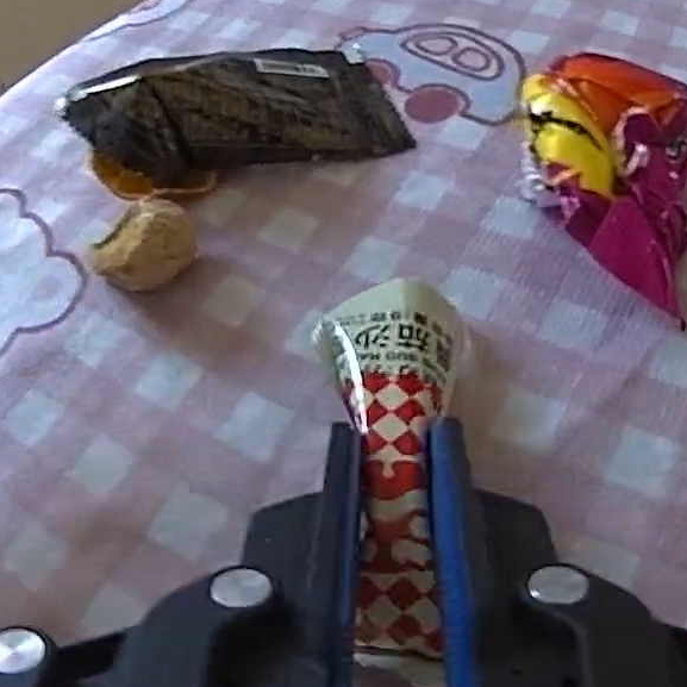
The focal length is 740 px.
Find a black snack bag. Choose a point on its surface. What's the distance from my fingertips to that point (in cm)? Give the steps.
Where the fingertips would meet: pixel (393, 464), depth ≈ 12.9 cm
Black snack bag: pixel (238, 118), depth ≈ 18.4 cm
Ahead = object depth - fingertip depth = 18.4 - 12.9 = 5.5 cm
Right of the fingertips ≈ -3.9 cm
Down from the fingertips ≈ -7.3 cm
Straight-line distance = √(ahead² + right² + down²) = √(5.5² + (-3.9)² + (-7.3)²) = 9.9 cm
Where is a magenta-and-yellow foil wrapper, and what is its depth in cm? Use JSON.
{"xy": [605, 166], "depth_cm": 14.3}
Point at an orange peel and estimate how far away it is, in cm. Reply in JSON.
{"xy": [143, 181], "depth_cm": 18.8}
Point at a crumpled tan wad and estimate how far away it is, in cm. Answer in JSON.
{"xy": [147, 243], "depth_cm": 16.3}
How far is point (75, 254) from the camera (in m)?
0.182
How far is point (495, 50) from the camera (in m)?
0.221
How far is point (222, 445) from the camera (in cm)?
14.2
